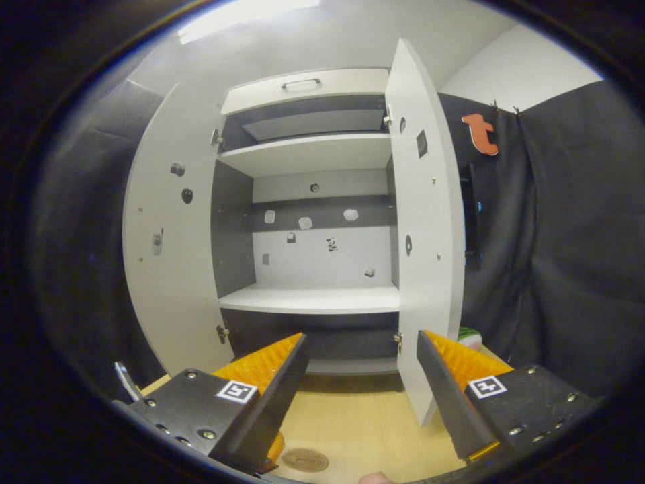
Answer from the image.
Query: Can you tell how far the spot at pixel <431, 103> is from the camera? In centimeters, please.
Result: 18.0 centimeters.
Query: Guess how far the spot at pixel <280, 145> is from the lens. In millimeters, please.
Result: 478 millimeters.
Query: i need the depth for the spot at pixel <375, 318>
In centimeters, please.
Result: 72.2 centimeters.
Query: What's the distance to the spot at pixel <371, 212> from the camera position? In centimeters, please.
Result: 67.6 centimeters.
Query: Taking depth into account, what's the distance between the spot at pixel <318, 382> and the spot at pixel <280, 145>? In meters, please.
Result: 0.789 meters.
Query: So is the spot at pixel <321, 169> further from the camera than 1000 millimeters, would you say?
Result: No.
